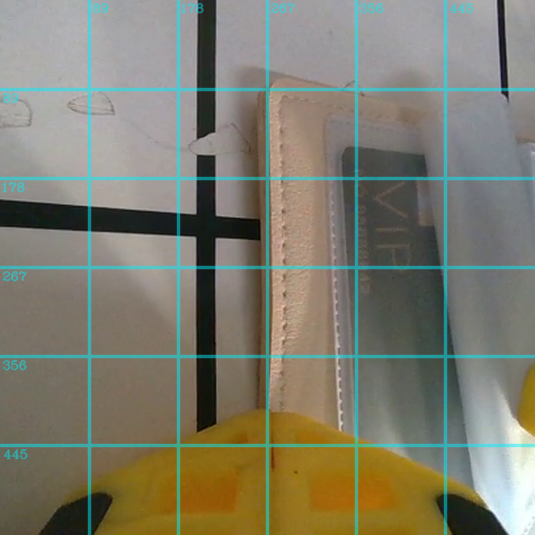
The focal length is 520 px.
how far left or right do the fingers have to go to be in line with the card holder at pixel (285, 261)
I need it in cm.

Right 0.3 cm

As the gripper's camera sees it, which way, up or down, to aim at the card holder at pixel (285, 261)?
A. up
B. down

A.

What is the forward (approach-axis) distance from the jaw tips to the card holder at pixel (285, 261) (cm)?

1.6 cm

